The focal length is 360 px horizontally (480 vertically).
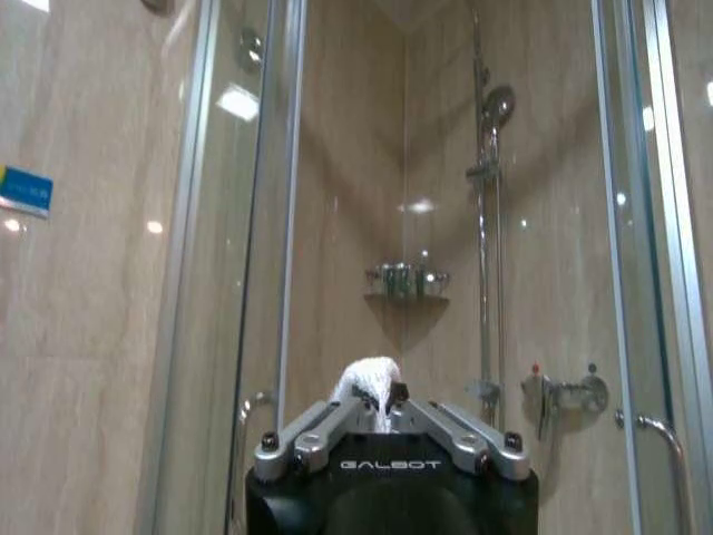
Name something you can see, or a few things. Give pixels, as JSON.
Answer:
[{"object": "shower glass", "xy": [241, 104]}]

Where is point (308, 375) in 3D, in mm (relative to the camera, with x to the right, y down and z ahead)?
(-175, 248, 1167)

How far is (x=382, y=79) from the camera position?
1.585 metres

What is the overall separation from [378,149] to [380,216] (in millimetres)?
216

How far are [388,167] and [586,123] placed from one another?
73.5cm

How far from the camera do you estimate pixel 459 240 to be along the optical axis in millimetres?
1355

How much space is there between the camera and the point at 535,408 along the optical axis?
106.5 cm

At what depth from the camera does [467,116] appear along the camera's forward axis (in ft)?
4.540

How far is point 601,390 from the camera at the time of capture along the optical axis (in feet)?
3.089

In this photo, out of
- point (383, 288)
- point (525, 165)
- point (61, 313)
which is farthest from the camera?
point (383, 288)

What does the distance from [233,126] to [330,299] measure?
1.696 ft

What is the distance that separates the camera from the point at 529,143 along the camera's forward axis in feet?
3.864

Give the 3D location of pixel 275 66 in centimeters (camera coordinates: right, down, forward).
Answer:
(-15.0, -26.9, 62.6)

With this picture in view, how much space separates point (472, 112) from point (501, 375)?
730 mm

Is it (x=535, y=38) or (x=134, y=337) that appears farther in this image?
(x=535, y=38)

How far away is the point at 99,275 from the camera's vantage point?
801mm

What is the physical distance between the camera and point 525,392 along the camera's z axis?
109.4 centimetres

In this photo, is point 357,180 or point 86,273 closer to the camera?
point 86,273
